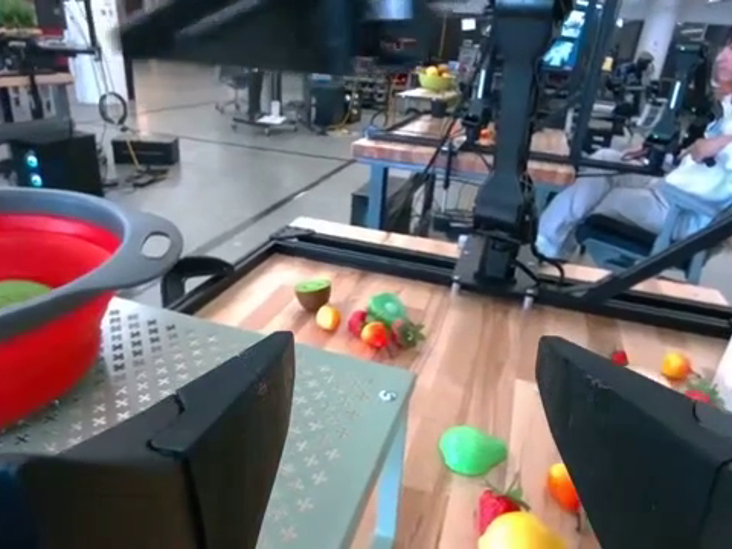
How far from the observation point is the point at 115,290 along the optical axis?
8.67 inches

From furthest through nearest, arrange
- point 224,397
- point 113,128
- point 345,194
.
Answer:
point 113,128
point 345,194
point 224,397

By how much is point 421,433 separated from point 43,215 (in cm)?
36.0

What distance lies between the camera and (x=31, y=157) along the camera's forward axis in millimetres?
3228

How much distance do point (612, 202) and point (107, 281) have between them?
2214mm

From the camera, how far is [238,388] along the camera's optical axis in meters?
0.077

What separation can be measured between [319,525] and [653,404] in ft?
0.557

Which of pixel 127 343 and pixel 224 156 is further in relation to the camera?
pixel 224 156

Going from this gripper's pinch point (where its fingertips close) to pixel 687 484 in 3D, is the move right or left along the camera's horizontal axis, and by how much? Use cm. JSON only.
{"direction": "right", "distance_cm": 3.0}

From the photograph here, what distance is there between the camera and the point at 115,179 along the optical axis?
415.7cm

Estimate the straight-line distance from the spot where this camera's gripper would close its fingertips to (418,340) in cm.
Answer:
51.7

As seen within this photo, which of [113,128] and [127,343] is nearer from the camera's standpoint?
[127,343]

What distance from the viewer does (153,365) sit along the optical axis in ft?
0.979

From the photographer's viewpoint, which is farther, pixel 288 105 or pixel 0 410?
pixel 288 105

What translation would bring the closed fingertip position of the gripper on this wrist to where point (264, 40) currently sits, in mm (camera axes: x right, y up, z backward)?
(-56, 123, -108)

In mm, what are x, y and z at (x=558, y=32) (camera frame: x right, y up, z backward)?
(222, 279, -565)

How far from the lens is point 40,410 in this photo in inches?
9.94

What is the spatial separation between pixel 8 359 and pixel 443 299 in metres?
0.579

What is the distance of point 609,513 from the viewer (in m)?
0.079

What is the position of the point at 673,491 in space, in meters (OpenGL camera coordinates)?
(0.041, -0.029, -0.065)

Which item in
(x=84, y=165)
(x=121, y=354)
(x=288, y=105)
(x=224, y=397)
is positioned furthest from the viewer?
(x=288, y=105)

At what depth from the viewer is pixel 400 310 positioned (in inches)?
25.17

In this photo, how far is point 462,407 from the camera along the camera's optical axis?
509mm

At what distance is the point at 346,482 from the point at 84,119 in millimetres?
5275

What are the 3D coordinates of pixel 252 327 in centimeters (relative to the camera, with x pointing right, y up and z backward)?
(-14.4, -6.7, -62.6)

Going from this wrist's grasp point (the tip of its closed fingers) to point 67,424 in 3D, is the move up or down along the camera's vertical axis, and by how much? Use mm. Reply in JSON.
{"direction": "down", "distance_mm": 56}

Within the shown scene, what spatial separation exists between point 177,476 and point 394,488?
318 millimetres
